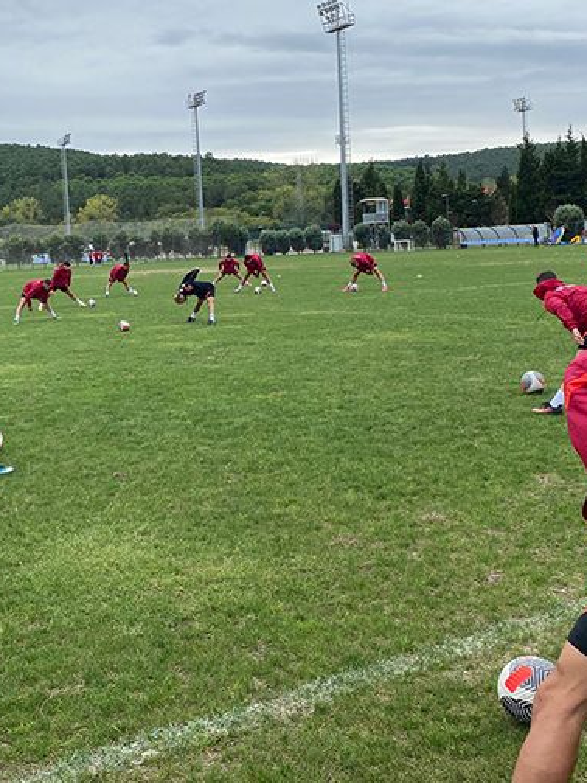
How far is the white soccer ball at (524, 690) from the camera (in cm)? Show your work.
Endpoints: (544, 658), (516, 721)
Actual span ~ 29.7 cm
Span in the image = sqrt((544 - 516)**2 + (721 - 658)**2) = 69 px
Focal length ~ 900 px
Depth = focal length * actual span / span in the image = 900 * 29.7 / 69 = 387.4 cm
